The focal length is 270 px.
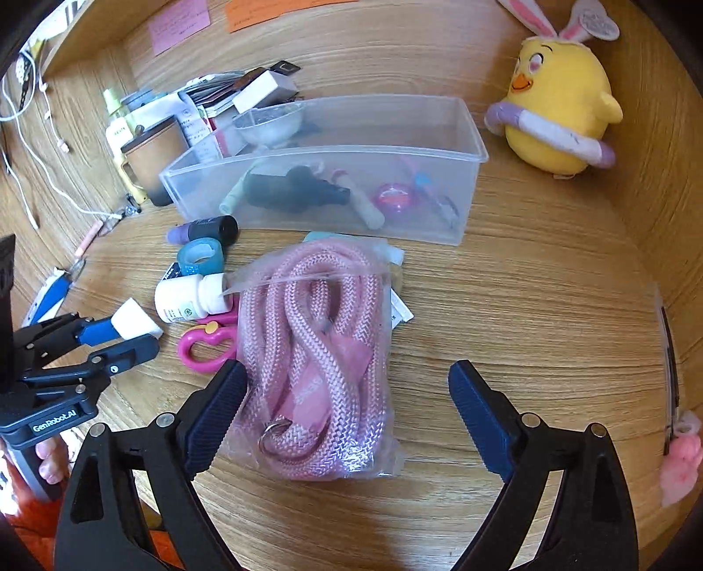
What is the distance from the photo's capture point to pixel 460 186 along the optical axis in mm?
141

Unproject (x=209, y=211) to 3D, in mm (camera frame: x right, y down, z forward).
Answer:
(-123, -72, 216)

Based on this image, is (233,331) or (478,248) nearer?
(233,331)

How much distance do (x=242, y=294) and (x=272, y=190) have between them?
0.088m

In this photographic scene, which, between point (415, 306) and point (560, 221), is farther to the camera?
point (560, 221)

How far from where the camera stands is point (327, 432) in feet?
0.308

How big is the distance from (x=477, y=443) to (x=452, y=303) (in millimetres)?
95

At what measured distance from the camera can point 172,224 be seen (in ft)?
0.889

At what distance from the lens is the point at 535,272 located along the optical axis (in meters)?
0.157

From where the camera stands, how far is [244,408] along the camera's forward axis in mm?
104

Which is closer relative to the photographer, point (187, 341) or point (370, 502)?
point (370, 502)

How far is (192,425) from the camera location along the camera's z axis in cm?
6.3

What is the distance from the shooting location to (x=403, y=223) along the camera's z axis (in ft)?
0.587

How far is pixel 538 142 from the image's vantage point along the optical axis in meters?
0.183

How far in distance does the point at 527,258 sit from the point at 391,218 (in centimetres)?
10.6

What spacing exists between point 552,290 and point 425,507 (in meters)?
0.153

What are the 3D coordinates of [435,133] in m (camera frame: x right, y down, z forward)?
(0.096, -0.170, 0.245)

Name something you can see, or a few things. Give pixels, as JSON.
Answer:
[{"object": "bagged rope", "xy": [317, 352]}]
